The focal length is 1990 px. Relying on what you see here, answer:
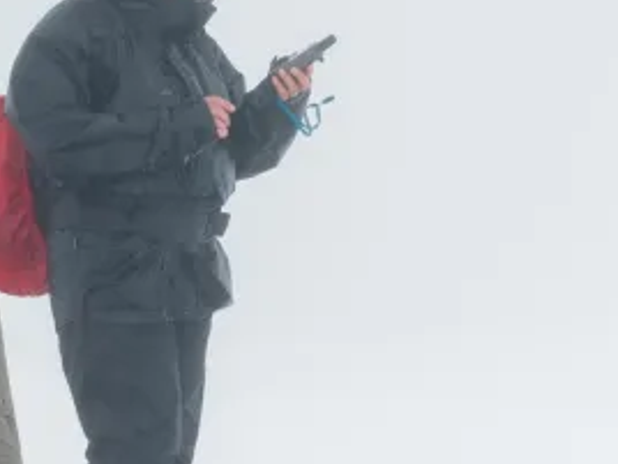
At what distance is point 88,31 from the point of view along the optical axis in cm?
471

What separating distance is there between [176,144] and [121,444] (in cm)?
73

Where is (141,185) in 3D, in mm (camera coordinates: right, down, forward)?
(-393, -108, 4655)

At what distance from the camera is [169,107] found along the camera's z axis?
4698 mm

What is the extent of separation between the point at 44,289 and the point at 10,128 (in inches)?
16.4

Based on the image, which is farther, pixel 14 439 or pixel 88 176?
pixel 14 439

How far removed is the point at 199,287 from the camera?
188 inches

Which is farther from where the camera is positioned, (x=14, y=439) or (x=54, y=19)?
(x=14, y=439)

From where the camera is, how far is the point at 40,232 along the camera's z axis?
4813 mm

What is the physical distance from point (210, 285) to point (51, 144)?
54 cm

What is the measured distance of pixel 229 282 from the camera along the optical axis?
16.0ft

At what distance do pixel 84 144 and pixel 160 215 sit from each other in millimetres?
264

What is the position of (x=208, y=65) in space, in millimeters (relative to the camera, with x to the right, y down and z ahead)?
(-250, -414, 4953)

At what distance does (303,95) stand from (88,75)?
0.52 metres

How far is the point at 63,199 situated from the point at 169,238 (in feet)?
0.89

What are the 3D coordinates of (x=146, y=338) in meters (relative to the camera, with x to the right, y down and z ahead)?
(-0.39, 0.25, 4.70)

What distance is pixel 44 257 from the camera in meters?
4.83

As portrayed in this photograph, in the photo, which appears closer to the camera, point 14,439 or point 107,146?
point 107,146

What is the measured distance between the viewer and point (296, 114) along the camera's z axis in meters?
4.83

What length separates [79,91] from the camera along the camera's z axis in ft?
15.3

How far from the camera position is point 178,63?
483cm
